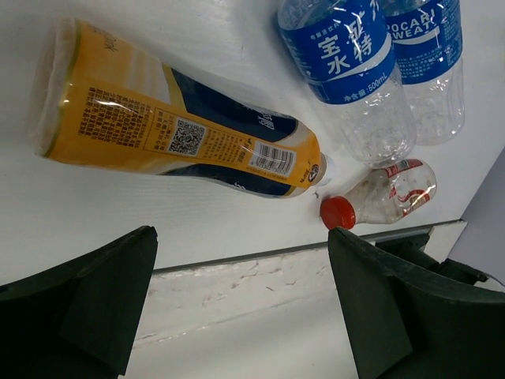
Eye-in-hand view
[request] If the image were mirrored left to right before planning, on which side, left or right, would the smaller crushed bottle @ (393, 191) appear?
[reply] Left
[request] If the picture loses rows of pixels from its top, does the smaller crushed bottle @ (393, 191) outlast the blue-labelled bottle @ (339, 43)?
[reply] Yes
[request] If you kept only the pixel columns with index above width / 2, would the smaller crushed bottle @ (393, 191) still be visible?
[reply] Yes
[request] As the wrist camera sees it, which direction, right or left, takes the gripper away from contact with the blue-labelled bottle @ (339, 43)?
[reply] Left
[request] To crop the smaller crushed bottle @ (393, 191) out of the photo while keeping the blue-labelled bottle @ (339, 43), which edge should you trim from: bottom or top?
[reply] Bottom
